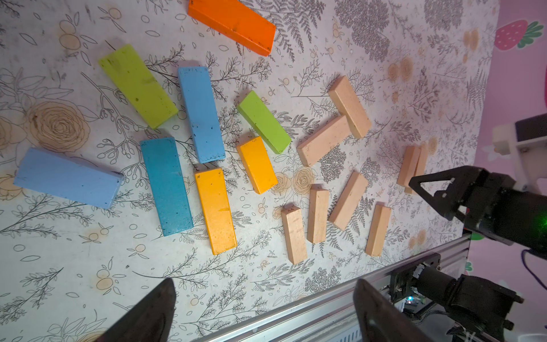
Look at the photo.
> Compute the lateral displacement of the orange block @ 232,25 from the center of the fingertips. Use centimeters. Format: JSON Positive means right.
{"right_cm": -3.4}
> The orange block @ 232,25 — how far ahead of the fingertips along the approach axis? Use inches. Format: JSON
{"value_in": 7.0}
